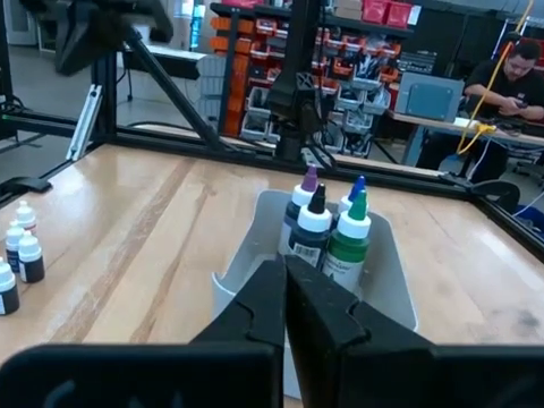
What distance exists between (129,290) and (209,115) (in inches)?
98.39

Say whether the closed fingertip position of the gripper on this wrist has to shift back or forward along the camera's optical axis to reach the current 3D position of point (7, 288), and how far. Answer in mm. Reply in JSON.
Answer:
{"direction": "forward", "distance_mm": 164}

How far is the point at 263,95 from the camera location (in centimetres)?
233.5

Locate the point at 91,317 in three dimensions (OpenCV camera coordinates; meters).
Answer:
(-0.151, 0.095, 0.296)

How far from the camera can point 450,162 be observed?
8.286ft

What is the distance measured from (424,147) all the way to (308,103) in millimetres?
2114

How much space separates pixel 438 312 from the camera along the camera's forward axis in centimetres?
39.4

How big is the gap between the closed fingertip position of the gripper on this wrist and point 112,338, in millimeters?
232

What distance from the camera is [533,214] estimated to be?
2.627 m

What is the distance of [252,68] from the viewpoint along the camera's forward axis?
2364 millimetres

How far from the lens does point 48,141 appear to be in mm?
2931

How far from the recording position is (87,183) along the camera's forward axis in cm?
52.3

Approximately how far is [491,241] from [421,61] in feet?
12.323

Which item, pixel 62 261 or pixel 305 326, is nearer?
pixel 305 326

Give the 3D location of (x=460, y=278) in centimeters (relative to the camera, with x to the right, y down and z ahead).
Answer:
(23.0, 9.1, 46.5)

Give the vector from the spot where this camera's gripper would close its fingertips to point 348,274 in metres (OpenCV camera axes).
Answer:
(0.065, 0.045, 0.227)

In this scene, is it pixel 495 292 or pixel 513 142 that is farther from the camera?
pixel 513 142

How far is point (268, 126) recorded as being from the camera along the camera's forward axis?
90.40 inches

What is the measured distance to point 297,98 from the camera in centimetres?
65.2

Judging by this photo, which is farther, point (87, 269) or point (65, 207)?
point (65, 207)

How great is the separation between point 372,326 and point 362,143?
234.9cm

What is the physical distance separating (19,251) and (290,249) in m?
0.240

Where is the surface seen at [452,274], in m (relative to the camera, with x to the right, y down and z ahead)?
(0.223, 0.088, 0.471)

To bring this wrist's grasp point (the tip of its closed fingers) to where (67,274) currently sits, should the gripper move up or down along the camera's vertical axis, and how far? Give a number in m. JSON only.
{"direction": "down", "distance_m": 0.049}

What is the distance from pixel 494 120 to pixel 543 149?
0.317 m

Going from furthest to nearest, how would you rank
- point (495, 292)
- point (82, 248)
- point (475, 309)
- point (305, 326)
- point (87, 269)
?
point (495, 292) > point (475, 309) > point (82, 248) > point (87, 269) > point (305, 326)

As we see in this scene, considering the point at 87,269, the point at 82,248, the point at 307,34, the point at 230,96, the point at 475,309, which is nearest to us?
the point at 87,269
